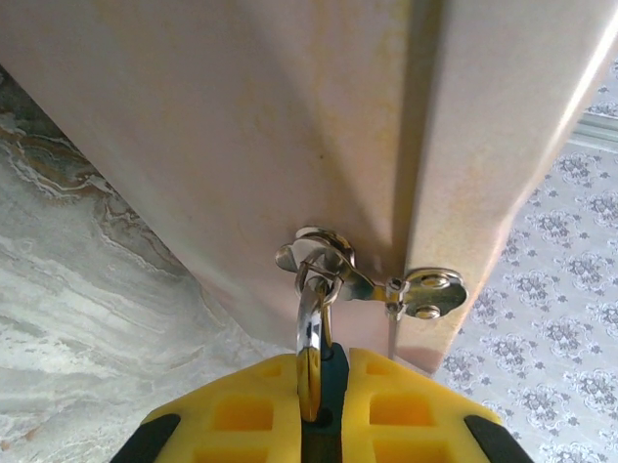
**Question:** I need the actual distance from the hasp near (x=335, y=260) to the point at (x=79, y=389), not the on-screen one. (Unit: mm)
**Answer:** About 126 millimeters.

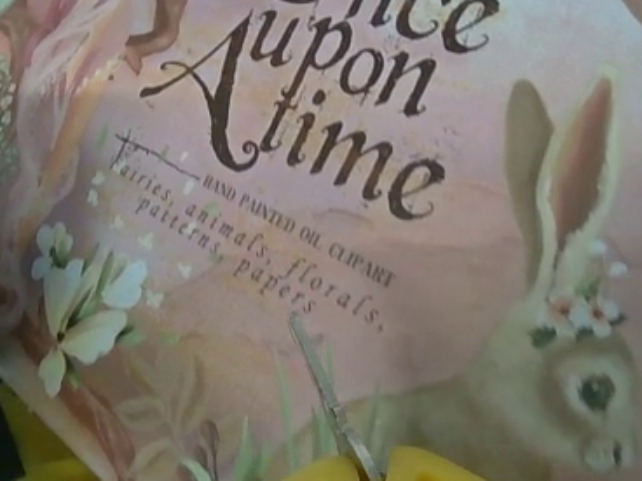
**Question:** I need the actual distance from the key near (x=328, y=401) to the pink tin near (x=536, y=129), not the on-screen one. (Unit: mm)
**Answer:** About 53 millimeters.

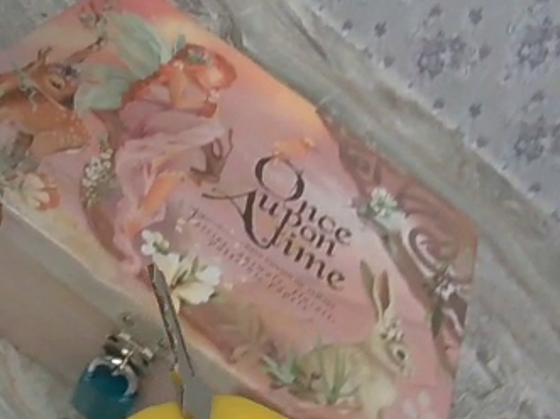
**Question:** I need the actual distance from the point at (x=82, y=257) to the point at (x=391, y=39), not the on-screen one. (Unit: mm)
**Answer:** About 479 millimeters.

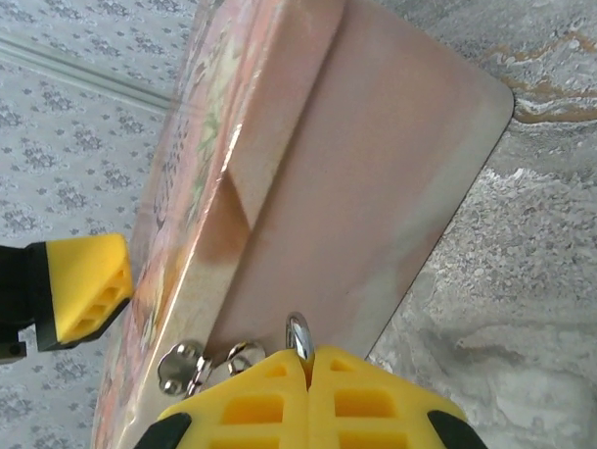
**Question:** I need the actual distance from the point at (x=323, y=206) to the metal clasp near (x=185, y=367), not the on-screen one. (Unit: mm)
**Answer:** About 70 millimeters.

